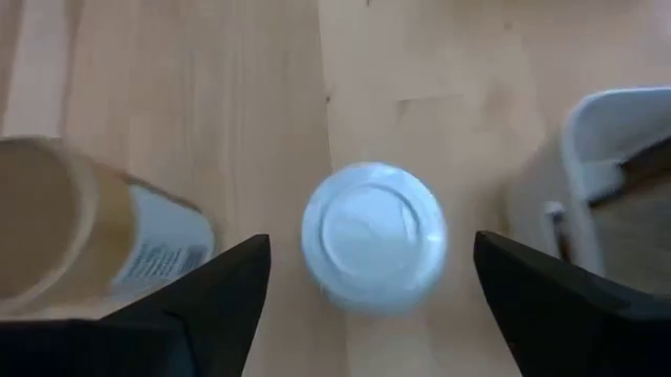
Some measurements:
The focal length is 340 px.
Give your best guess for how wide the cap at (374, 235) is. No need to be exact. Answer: 4 cm
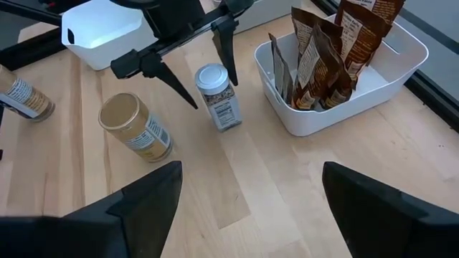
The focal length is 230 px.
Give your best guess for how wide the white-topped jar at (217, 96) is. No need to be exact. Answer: 4 cm
